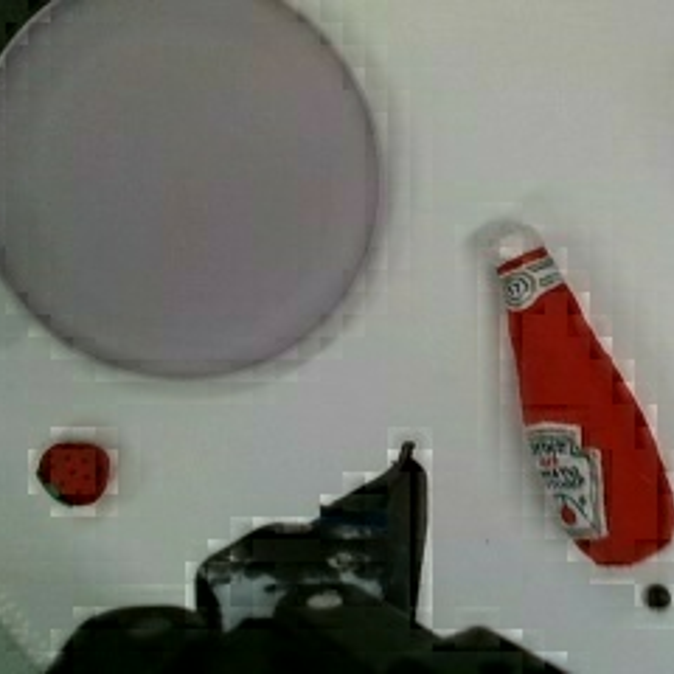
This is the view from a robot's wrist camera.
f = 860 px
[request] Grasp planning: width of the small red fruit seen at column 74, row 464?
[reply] Somewhere near 41 mm.
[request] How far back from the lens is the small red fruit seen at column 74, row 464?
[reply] Approximately 523 mm.
